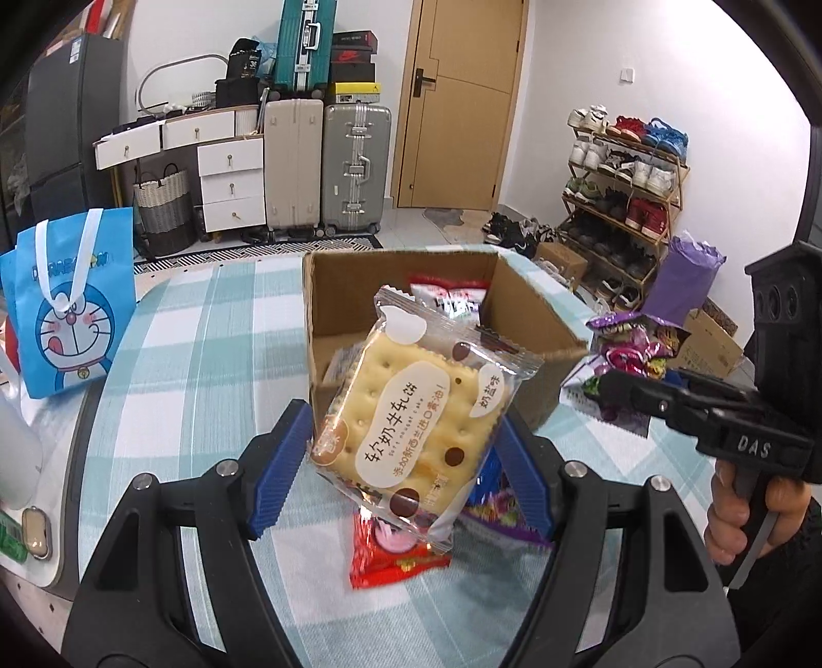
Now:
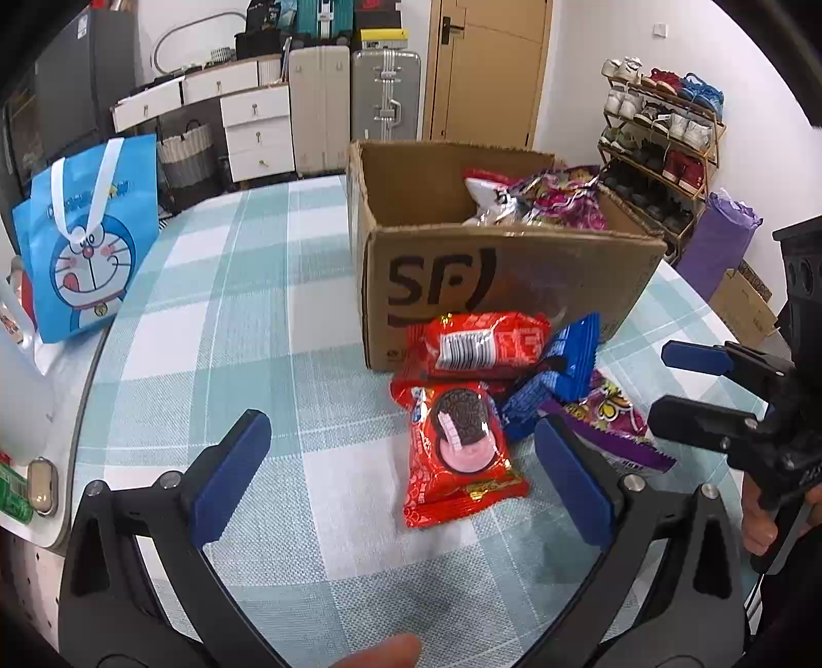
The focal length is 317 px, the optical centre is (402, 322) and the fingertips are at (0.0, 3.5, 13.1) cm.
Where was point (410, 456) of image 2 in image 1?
[353, 537]
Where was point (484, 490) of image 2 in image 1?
[412, 564]
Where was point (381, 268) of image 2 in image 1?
[323, 408]
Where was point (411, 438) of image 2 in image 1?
[354, 524]
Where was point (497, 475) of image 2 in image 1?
[421, 553]
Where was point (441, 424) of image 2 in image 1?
[375, 517]
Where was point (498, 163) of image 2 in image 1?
[441, 267]
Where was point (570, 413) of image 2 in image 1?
[478, 514]
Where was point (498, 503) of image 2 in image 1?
[424, 572]
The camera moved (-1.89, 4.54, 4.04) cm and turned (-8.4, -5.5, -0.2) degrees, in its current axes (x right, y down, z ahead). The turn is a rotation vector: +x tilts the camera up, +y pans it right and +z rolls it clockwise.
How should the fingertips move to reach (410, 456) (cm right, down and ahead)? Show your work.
Match in image 1: (353, 537)
Lens distortion: too large to triangulate
Depth ~ 15.1 cm
Right of the camera ~ 0.4 cm
Down from the camera ~ 6.8 cm
From the fingertips = (right, down, depth) - fingertips = (0.4, 6.8, 15.1) - (0.0, 3.5, 13.1) = (0.4, 3.3, 2.0) cm
Between the fingers? no
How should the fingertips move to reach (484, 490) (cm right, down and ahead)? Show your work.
Match in image 1: (412, 564)
Lens distortion: too large to triangulate
Depth ~ 13.8 cm
Right of the camera ~ 4.1 cm
Down from the camera ~ 8.4 cm
From the fingertips = (right, down, depth) - fingertips = (4.1, 8.4, 13.8) - (0.0, 3.5, 13.1) = (4.1, 4.9, 0.7) cm
Between the fingers? no
